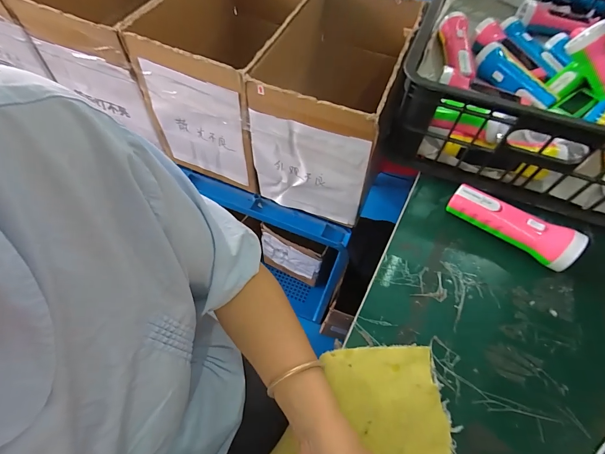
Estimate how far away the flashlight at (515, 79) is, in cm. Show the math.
Edges: (482, 48), (547, 108)
Actual size ≈ 16.0 cm
Size in pixels = √((547 - 482)² + (108 - 48)²) = 88 px
Focal length ≈ 310 px
Depth = focal length × actual size / size in pixels = 310 × 16.0 / 88 = 56.4 cm
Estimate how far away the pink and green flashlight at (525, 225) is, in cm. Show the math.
Edges: (449, 198), (580, 256)
Actual size ≈ 19.3 cm
Size in pixels = √((580 - 449)² + (256 - 198)²) = 143 px
Depth = focal length × actual size / size in pixels = 310 × 19.3 / 143 = 41.8 cm
